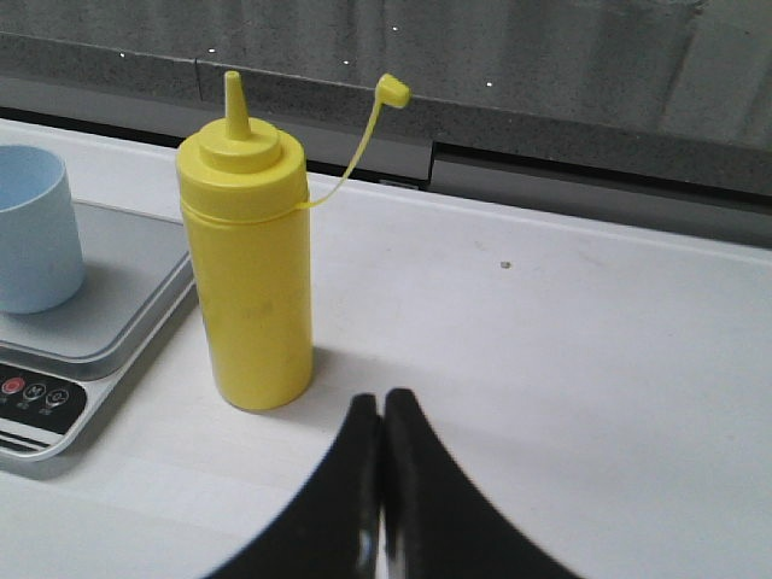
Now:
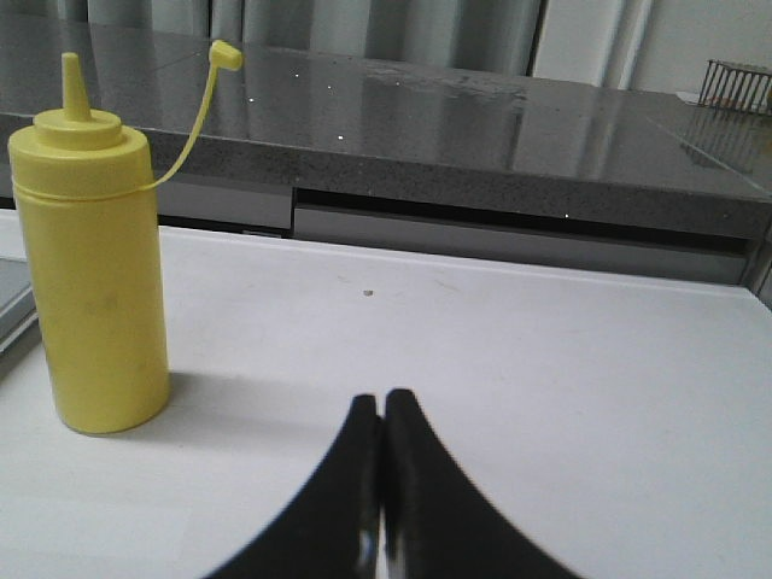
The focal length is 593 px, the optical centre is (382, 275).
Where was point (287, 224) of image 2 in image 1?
[425, 176]
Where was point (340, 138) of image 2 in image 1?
[489, 84]
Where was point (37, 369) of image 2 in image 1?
[198, 334]
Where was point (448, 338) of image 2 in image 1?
[590, 327]
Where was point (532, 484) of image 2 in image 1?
[672, 516]
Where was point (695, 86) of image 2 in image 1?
out of view
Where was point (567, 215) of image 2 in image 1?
[746, 188]
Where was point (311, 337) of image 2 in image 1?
[446, 315]
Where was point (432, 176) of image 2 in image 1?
[590, 137]
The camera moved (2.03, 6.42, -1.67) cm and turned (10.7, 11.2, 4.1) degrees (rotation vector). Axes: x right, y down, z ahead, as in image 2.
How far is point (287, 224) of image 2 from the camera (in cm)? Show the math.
In image 1: (425, 176)
Lens distortion: small
Corrected for the turn = (425, 176) rotated by (-10.7, -11.2, -4.1) degrees = (305, 289)
Shift in y = 289 - 224 = 65 px
Pixels from centre = 289 - 275 = 14 px
Depth = (focal length * move down - pixels from centre * move ahead) / shift = (593 * 6.42 - 14 * (-1.67)) / 65 = (3807.06 - (-23.38)) / 65 = 3830.44 / 65 = 58.9 cm
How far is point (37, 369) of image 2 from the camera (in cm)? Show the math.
In image 1: (198, 334)
Lens distortion: small
Corrected for the turn = (198, 334) rotated by (-10.7, -11.2, -4.1) degrees = (59, 480)
Shift in y = 480 - 369 = 111 px
Pixels from centre = 480 - 275 = 205 px
Depth = (focal length * move down - pixels from centre * move ahead) / shift = (593 * 6.42 - 205 * (-1.67)) / 111 = (3807.06 - (-342.35)) / 111 = 4149.41 / 111 = 37.4 cm
